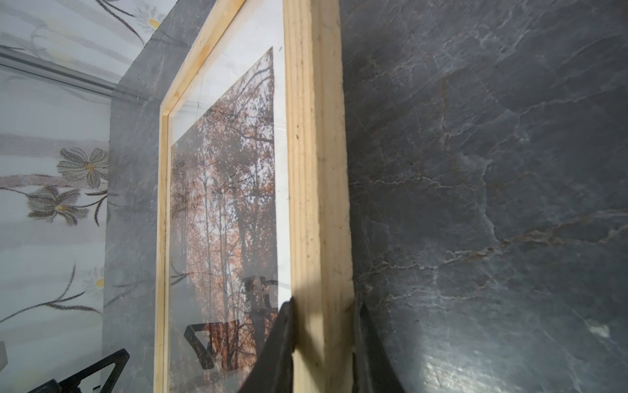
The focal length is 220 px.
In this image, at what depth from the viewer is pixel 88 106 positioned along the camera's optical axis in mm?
590

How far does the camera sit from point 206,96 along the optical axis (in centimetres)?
24.4

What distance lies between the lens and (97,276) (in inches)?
22.66

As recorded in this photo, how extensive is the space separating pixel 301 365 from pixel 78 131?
83.0 cm

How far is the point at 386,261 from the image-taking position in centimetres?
14.4

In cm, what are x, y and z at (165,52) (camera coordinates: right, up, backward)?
(-27.6, 22.3, -38.7)

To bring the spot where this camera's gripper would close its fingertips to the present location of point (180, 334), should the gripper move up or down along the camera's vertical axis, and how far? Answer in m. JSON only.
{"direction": "down", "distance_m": 0.117}

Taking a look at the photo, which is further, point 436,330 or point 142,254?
point 142,254

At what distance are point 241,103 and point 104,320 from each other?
26.63 inches

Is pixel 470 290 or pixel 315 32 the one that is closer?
pixel 315 32

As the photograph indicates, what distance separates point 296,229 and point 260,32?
16.0 cm

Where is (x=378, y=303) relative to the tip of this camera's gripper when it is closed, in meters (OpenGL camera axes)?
(0.038, -0.019, -0.051)

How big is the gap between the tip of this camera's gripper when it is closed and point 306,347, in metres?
0.027

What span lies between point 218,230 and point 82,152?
0.648 meters

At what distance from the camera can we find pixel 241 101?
0.193m

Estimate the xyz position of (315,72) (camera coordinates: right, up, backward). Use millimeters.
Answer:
(-3, 46, -94)

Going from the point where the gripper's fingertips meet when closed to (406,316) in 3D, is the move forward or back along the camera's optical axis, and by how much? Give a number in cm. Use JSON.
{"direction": "forward", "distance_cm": 4.1}

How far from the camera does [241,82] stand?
0.193 m

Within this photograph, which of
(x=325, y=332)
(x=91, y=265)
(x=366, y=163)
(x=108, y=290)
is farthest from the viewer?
(x=91, y=265)

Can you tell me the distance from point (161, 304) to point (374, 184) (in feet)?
1.116

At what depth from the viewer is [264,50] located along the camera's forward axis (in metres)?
0.173

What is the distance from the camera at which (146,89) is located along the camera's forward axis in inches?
17.13

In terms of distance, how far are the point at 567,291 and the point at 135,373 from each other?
598 millimetres

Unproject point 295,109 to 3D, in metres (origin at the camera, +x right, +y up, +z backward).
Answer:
(-0.012, 0.033, -0.098)

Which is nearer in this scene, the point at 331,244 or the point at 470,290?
the point at 331,244

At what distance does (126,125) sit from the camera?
1.665 feet

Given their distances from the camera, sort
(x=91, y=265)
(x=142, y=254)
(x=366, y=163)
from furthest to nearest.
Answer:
(x=91, y=265) > (x=142, y=254) > (x=366, y=163)
